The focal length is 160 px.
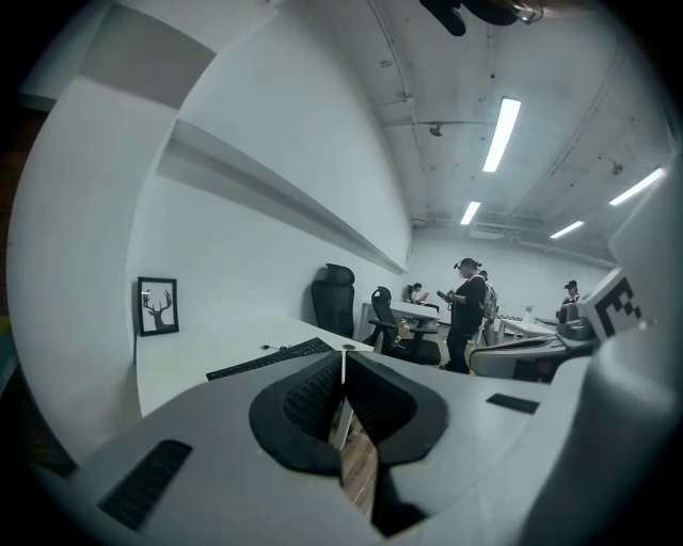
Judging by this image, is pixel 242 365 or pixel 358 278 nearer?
pixel 242 365

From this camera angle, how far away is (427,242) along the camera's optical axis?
16.229 ft

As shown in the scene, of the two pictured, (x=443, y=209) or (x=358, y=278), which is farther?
(x=443, y=209)

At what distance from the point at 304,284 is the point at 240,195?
0.700 meters

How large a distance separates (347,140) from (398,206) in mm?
2092

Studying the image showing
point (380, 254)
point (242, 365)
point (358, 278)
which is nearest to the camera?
point (242, 365)

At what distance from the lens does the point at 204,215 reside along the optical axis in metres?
0.526

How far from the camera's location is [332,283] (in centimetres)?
128.2

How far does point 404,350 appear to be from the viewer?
4.720 feet

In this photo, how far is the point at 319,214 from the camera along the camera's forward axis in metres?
1.150

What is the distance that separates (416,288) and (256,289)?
4.974m

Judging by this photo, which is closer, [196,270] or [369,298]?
[196,270]

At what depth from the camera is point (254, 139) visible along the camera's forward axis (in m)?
0.500

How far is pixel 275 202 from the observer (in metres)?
0.835

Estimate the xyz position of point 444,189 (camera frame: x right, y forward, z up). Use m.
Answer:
(2.313, 3.095, 1.866)

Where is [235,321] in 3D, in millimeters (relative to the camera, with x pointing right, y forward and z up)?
(-535, 694, -253)

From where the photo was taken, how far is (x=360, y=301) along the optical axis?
2135 mm

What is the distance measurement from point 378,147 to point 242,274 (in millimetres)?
2105

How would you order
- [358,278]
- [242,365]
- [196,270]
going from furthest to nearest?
[358,278] > [196,270] > [242,365]

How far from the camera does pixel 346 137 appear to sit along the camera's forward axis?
1.088 m

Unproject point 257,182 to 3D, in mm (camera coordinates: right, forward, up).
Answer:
(-440, 713, 454)

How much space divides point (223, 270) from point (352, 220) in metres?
1.036

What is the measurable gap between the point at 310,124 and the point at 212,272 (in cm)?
95.8
